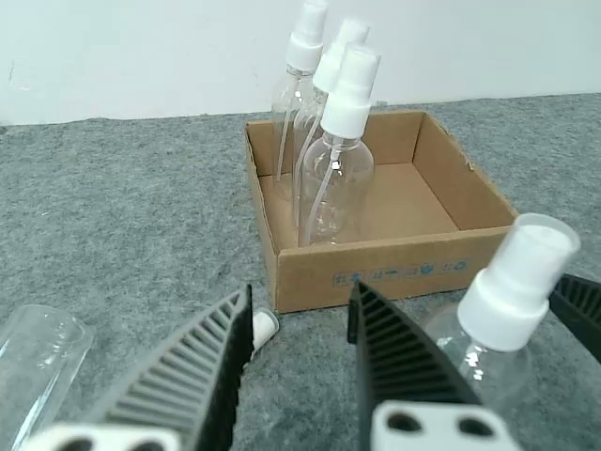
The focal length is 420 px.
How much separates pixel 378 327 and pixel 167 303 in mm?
208

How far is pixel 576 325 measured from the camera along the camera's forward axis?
0.521 ft

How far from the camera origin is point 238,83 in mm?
451

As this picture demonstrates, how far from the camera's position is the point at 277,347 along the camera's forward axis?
252 mm

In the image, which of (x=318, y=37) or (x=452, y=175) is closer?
(x=318, y=37)

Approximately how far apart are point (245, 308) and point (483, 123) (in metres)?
0.439

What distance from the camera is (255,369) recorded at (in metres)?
0.240

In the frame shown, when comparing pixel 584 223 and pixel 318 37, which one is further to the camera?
pixel 584 223

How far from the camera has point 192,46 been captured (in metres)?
0.420

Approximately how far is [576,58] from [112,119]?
0.532 meters

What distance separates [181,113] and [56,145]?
4.98 inches

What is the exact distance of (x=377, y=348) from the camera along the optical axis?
0.303 feet

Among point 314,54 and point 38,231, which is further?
point 38,231

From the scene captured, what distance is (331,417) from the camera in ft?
0.726

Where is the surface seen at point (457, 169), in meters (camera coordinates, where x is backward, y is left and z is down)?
(-0.330, -0.124, -0.045)

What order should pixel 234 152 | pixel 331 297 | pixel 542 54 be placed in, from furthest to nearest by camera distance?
pixel 542 54 > pixel 234 152 > pixel 331 297

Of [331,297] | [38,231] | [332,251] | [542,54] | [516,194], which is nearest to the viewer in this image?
[332,251]

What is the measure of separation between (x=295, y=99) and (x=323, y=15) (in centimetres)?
5.7

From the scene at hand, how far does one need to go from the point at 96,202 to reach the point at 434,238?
0.269 metres

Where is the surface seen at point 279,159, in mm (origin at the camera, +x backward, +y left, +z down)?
(-366, 17, -59)

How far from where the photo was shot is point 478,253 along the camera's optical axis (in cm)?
25.5

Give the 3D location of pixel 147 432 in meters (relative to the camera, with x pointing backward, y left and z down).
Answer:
(-0.071, 0.025, 0.034)

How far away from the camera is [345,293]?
265 millimetres
